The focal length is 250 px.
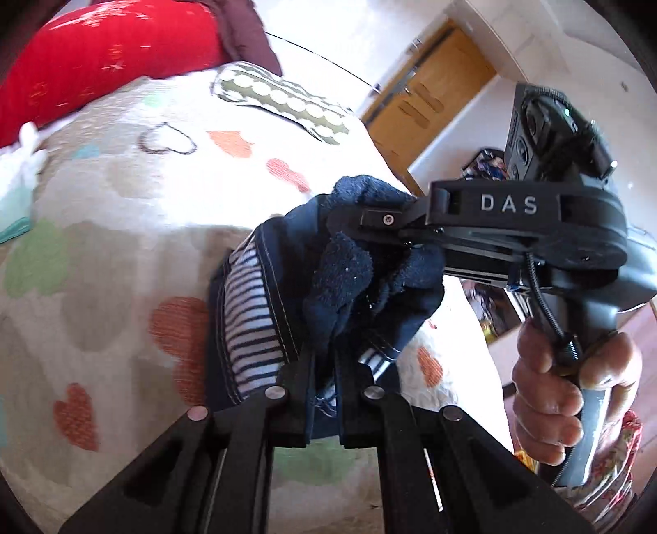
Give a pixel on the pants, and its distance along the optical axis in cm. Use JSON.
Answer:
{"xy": [341, 284], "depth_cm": 11.8}

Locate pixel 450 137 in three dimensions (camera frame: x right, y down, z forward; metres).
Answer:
(1.506, -1.684, 2.469)

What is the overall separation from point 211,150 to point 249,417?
38.2 centimetres

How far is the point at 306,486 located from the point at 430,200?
0.207 meters

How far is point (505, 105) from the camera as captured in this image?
178.2 centimetres

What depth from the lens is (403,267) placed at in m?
0.127

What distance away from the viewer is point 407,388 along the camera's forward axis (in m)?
0.258

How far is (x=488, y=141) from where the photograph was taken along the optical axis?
2.022 metres

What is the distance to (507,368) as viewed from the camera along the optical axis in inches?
44.59

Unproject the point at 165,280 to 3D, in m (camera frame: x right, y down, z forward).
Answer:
(-0.136, 0.004, 0.183)

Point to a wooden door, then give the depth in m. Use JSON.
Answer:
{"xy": [427, 103], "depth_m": 2.206}

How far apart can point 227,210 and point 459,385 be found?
39.5cm

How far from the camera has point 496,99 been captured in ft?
6.154

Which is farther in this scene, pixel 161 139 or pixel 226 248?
pixel 161 139

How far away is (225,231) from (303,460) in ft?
0.752

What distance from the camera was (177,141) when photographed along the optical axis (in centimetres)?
29.4

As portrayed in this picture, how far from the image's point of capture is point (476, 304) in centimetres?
142.9

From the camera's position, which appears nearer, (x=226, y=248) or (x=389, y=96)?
(x=226, y=248)

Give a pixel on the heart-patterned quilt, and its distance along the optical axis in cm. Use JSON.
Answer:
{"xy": [123, 214], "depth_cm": 18.5}
